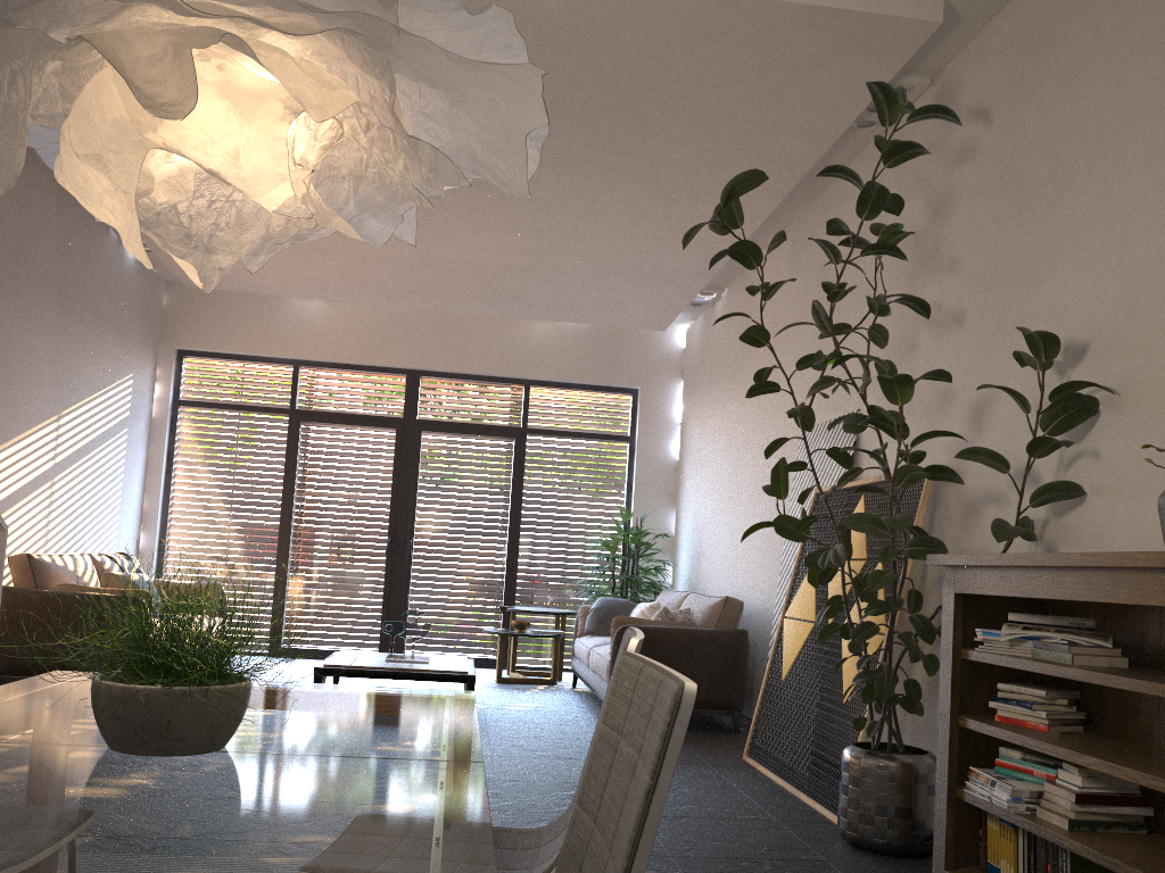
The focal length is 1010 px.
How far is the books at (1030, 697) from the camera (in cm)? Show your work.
Edges: (996, 694), (1077, 702)
Actual size ≈ 27.5 cm
Size in pixels = √((1077 − 996)² + (702 − 694)²) = 81 px
Distance = focal length × actual size ÷ size in pixels = 1010 × 27.5 ÷ 81 = 342.9 cm
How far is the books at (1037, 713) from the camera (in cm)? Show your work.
Edges: (989, 707), (1085, 714)
Actual size ≈ 32.4 cm
Size in pixels = √((1085 − 989)² + (714 − 707)²) = 96 px
Distance = focal length × actual size ÷ size in pixels = 1010 × 32.4 ÷ 96 = 340.9 cm
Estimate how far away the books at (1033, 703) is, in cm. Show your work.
Edges: (989, 700), (1078, 707)
Actual size ≈ 29.8 cm
Size in pixels = √((1078 − 989)² + (707 − 700)²) = 89 px
Distance = focal length × actual size ÷ size in pixels = 1010 × 29.8 ÷ 89 = 338.2 cm
